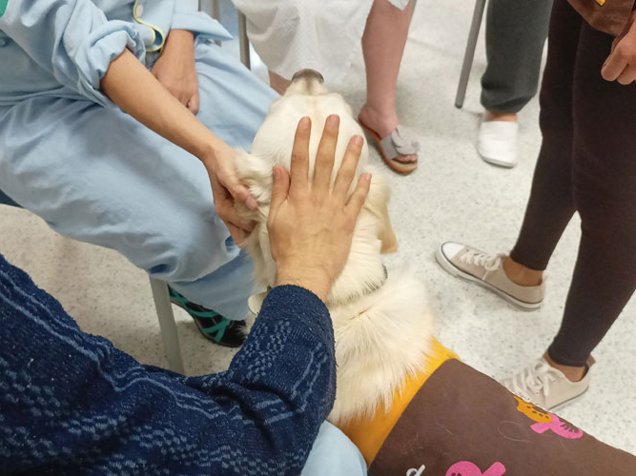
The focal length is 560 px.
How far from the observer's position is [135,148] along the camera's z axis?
90 cm

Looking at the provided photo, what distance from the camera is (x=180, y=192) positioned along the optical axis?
2.96ft

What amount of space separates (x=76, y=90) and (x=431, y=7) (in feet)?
6.33

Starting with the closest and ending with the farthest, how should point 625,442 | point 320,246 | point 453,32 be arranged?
1. point 320,246
2. point 625,442
3. point 453,32

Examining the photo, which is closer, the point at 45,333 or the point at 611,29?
the point at 45,333

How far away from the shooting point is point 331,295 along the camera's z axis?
28.1 inches

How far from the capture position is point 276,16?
134cm

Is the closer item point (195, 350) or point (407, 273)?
point (407, 273)

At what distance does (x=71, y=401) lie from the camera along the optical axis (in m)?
0.43

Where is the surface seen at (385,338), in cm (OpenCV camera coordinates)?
(9, 14, 75)

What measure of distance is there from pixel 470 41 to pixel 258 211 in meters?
1.41

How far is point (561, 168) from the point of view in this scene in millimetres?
1097

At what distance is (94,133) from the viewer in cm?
90

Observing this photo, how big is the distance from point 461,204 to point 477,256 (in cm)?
27

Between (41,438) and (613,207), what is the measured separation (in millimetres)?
817

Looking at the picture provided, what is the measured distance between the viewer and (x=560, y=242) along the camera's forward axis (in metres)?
1.54

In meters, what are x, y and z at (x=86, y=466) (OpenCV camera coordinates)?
(-0.18, 0.18, 0.43)

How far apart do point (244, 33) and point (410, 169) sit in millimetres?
637

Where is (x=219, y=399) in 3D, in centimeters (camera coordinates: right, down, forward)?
(-9, 15, 53)

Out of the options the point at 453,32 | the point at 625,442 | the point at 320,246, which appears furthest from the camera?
the point at 453,32

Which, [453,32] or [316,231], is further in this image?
[453,32]

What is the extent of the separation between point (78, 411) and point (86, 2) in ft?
2.17

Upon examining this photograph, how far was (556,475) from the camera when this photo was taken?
2.28ft
